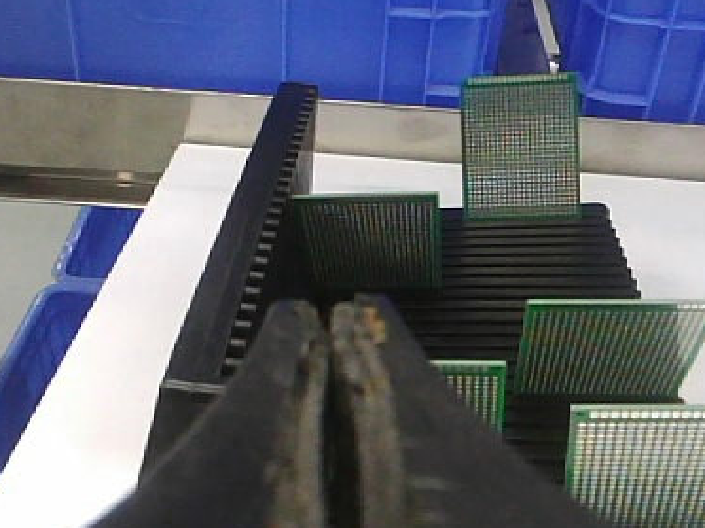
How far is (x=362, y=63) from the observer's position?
590mm

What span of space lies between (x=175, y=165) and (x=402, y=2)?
0.176 m

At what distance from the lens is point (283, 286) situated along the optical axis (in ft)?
1.144

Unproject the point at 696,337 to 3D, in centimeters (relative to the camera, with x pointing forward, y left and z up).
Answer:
(32.0, -11.4, -2.4)

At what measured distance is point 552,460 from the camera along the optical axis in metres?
0.340

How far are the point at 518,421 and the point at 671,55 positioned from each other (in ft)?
1.064

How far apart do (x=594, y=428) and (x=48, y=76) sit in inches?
18.30

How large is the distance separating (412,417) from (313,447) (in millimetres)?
14

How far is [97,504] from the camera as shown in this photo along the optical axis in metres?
0.350

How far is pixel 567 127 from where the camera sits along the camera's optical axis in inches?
18.68

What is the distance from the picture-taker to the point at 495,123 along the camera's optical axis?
47.6cm

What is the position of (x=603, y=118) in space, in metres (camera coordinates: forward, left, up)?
(0.609, -0.165, 0.096)

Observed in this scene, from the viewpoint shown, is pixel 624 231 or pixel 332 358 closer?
pixel 332 358

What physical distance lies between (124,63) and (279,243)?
12.19 inches

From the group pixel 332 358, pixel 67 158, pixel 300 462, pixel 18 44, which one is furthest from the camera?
pixel 67 158

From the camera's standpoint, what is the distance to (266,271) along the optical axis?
0.315 metres

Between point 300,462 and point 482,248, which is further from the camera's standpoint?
point 482,248

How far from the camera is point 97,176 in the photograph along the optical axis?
648 mm

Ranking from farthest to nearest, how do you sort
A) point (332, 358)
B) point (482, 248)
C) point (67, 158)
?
point (67, 158) > point (482, 248) > point (332, 358)

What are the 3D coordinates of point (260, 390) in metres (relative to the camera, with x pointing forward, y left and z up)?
(0.099, 0.010, -0.013)

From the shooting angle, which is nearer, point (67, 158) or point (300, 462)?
point (300, 462)

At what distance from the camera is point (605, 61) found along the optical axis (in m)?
0.586
